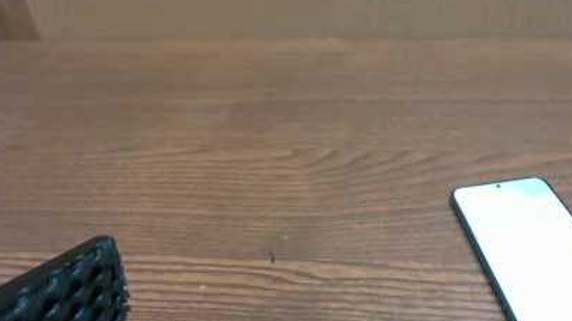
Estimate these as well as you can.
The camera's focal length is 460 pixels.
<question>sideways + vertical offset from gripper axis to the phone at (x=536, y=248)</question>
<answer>right by 124 mm, down by 143 mm</answer>
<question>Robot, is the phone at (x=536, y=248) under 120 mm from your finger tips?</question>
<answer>no</answer>
